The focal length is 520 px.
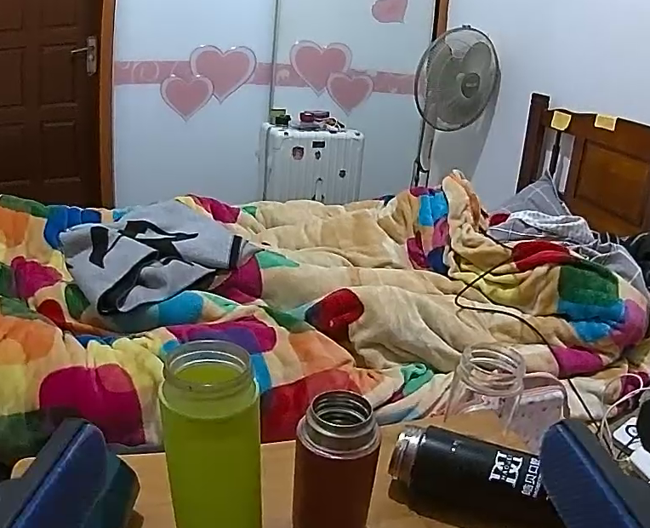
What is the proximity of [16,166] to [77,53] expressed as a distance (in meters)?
0.698

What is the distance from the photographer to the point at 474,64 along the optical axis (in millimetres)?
1910

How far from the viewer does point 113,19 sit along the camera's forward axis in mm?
1889

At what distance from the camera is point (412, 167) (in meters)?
2.566

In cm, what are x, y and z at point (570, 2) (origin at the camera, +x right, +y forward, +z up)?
(87.5, 155.7, 94.0)

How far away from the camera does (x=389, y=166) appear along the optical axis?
2.541 meters

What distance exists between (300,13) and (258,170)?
2.463ft

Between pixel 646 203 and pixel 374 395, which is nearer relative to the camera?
pixel 374 395

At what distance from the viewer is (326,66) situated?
228.1cm

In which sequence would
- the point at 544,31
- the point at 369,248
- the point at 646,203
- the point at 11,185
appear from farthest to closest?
the point at 11,185 > the point at 544,31 > the point at 646,203 > the point at 369,248

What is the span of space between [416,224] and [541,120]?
890 millimetres

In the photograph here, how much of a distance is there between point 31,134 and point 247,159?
1.252 meters

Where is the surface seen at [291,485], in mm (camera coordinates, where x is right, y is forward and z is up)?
(-31, 445, -201)

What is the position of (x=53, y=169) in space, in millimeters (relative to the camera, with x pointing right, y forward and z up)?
(-1478, 2549, 518)

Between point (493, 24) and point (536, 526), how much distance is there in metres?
2.118

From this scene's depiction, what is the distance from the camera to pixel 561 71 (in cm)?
165.8

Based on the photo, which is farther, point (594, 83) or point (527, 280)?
point (594, 83)

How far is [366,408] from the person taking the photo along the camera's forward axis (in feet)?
1.175

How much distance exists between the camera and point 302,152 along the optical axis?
192.9 cm

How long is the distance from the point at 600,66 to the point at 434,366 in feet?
4.194

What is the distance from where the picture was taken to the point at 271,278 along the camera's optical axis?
95.8 cm

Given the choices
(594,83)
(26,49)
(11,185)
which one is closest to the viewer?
(594,83)

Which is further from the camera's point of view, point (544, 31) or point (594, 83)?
point (544, 31)
